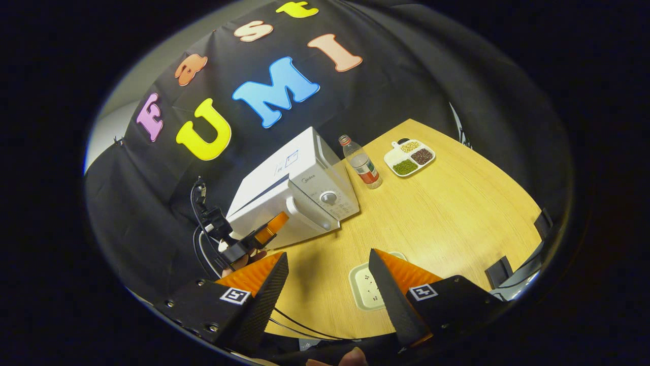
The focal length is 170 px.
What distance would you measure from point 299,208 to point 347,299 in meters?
0.30

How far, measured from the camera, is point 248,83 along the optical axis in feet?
1.66

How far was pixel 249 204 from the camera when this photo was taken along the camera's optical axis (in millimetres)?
440

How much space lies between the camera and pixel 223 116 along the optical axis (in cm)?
56.9

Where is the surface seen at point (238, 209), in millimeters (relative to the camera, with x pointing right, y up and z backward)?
(-283, -85, -468)

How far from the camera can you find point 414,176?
0.46m

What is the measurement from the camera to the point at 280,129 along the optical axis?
0.66 m

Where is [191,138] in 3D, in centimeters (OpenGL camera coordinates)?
(-68.9, 28.2, -57.9)

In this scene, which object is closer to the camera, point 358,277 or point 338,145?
point 358,277

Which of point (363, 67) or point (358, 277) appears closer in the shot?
point (358, 277)

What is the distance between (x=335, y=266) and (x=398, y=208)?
0.861ft

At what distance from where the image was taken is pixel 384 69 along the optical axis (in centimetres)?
53.5

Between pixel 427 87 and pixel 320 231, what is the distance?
37.33 inches

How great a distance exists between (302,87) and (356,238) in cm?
68.1

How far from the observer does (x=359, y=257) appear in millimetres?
393

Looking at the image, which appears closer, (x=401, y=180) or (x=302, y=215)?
(x=302, y=215)

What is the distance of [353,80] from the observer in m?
0.56

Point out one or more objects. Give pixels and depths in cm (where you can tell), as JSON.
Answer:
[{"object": "white divided tray", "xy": [409, 158], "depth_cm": 49.2}, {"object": "microwave", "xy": [292, 195], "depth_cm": 38.9}, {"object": "control panel", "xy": [330, 195], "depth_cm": 42.7}, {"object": "clear bottle", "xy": [361, 162]}, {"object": "table", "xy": [456, 203], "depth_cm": 31.7}, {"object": "small pale plug board", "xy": [366, 288], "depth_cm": 31.7}]
